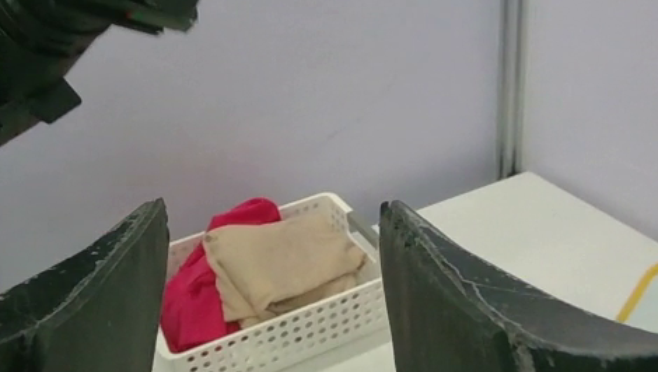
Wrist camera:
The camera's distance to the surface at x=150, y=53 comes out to 729 mm.
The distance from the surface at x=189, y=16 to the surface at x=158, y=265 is 147 mm.
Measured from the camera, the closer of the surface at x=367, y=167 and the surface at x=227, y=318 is the surface at x=227, y=318.
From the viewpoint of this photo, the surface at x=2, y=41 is 276 mm away.
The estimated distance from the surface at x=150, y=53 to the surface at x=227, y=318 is 333 mm.
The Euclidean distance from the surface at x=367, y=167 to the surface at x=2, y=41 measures 718 mm.
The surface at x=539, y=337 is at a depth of 71 mm.
